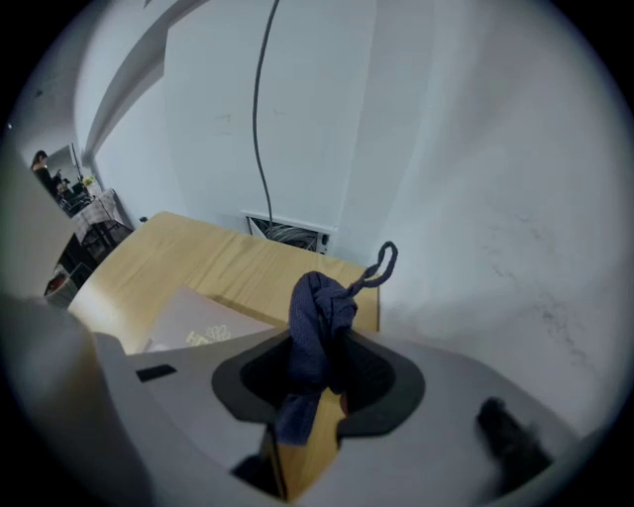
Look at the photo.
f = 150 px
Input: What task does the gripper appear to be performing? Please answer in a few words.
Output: Handling a dark blue fabric item
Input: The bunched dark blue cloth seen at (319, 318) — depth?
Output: 10.0 centimetres
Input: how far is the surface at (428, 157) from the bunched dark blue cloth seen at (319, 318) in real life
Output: 26.0 centimetres
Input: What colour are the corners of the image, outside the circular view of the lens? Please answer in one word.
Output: Black
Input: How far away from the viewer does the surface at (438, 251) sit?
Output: 13.8 centimetres
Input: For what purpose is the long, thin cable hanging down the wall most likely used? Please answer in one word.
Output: Wiring
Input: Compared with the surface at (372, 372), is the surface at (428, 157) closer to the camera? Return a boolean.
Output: false
